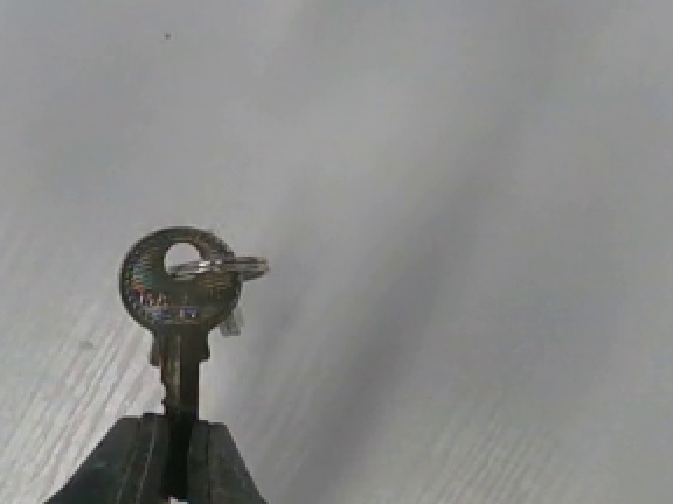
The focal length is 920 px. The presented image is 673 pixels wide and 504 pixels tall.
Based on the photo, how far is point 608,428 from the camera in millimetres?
232

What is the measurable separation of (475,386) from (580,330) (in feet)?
0.096

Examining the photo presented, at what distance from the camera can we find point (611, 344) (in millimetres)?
235

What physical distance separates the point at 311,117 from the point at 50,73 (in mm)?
68

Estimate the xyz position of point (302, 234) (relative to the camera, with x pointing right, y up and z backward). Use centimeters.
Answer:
(-0.9, 0.4, -23.1)

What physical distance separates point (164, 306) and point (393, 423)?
10.2 cm

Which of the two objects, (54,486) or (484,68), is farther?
(484,68)

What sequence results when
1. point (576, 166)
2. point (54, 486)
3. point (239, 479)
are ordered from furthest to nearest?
point (576, 166) → point (54, 486) → point (239, 479)

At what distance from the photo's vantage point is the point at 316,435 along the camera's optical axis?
0.225 meters

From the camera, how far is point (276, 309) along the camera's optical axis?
0.228 metres

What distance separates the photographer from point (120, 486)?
104mm

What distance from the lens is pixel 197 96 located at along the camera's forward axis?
233mm

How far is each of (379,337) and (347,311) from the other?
0.010 meters

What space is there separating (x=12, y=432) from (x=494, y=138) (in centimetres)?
14.1

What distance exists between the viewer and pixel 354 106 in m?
0.236

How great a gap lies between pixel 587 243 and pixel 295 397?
0.268 ft

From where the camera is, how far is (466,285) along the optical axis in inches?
9.18

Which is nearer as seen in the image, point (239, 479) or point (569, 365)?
point (239, 479)

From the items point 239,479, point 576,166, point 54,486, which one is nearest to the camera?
point 239,479

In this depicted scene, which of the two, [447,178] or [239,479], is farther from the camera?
[447,178]

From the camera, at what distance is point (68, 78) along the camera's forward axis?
23.1cm

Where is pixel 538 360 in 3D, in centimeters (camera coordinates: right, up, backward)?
(4.9, -2.7, -23.2)

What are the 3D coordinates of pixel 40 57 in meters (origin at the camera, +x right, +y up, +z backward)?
(-0.075, 0.050, -0.231)
